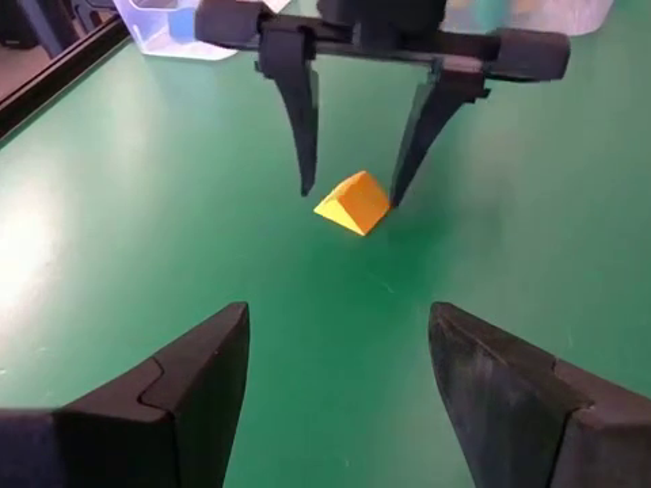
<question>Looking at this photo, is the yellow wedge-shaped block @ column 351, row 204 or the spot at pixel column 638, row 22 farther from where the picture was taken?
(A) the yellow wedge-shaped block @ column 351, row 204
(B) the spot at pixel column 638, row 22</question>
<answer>B</answer>
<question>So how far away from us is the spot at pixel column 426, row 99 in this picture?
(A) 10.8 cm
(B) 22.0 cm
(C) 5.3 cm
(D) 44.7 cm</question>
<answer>B</answer>
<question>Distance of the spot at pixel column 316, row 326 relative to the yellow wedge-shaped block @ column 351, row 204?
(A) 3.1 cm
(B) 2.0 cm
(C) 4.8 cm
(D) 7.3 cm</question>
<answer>D</answer>
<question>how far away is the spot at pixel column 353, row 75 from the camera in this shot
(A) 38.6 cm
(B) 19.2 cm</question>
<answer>A</answer>
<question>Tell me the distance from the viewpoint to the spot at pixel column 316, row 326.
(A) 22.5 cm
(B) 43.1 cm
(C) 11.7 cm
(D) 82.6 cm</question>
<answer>A</answer>
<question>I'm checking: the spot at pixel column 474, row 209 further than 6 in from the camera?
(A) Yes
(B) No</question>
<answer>A</answer>
